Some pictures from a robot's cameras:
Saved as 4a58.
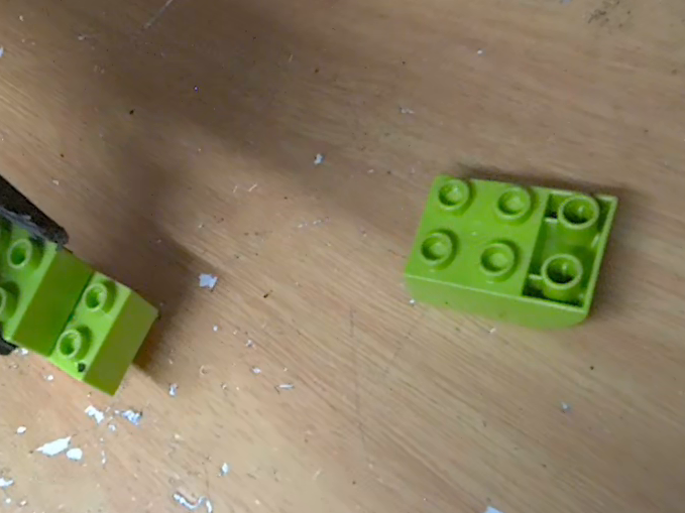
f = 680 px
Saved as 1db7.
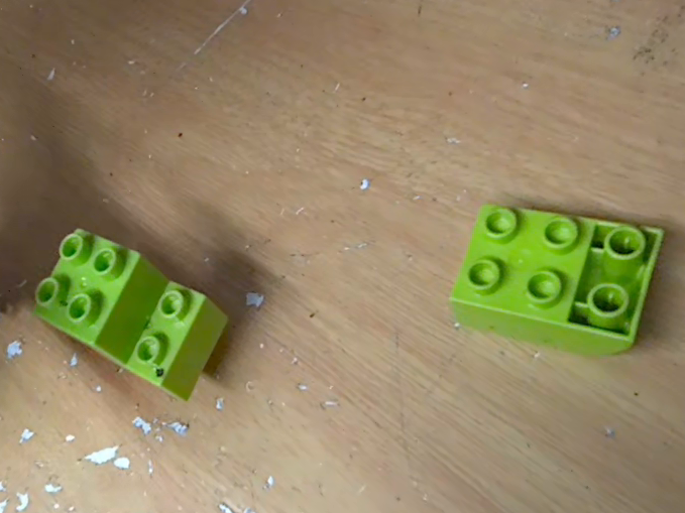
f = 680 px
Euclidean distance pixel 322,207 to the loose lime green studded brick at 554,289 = 9.1 centimetres
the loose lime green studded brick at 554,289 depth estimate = 20.9 centimetres
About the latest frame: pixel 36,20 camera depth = 38.0 centimetres
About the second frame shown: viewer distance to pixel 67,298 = 20.8 centimetres
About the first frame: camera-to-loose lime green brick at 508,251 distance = 19.9 centimetres
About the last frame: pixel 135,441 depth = 24.3 centimetres
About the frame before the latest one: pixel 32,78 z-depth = 31.9 centimetres
